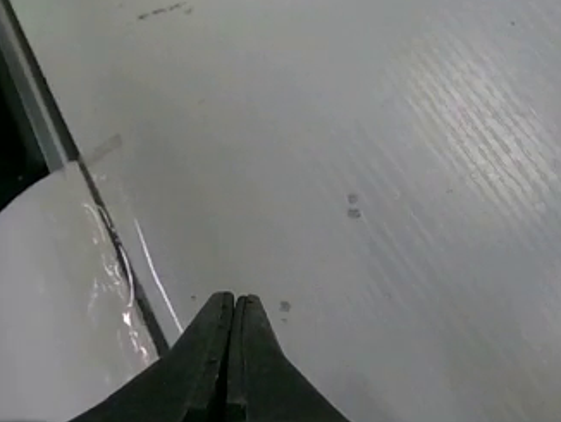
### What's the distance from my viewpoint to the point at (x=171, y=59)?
About 10.9 in

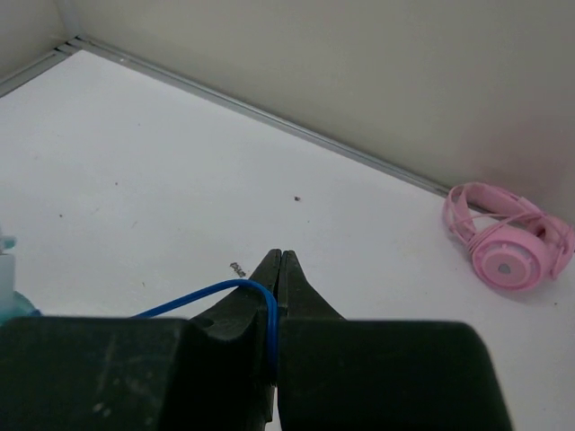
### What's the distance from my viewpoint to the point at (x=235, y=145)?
About 26.1 in

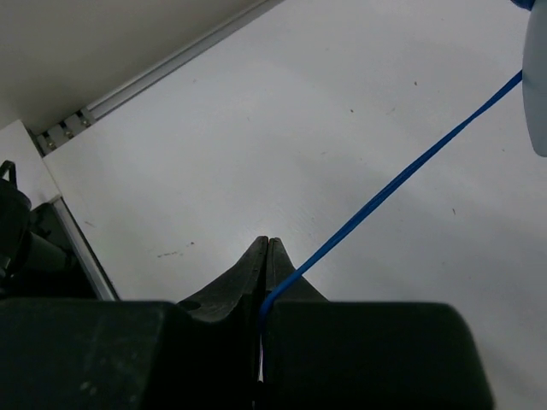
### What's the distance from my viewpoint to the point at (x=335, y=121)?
About 16.5 in

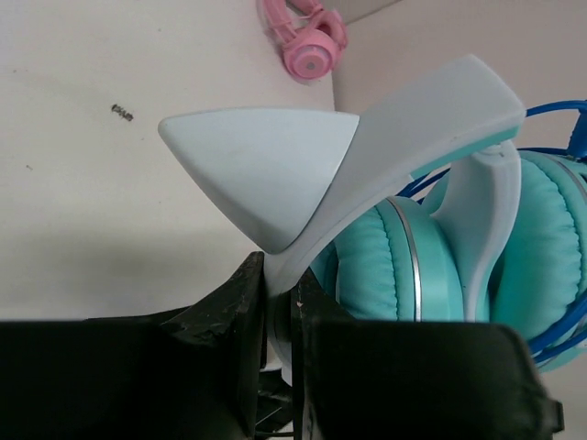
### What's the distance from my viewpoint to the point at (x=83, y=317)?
About 15.7 in

